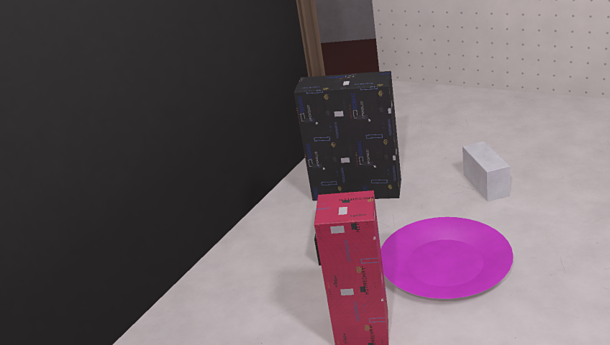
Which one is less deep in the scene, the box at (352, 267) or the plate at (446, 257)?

box

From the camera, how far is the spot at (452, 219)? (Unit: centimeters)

111.5

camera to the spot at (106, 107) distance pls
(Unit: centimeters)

123.4

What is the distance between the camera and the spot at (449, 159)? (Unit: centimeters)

130.9

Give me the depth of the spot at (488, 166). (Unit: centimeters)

115.6

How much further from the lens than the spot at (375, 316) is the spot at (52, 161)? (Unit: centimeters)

25.4

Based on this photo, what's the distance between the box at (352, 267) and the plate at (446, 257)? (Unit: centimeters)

25.0

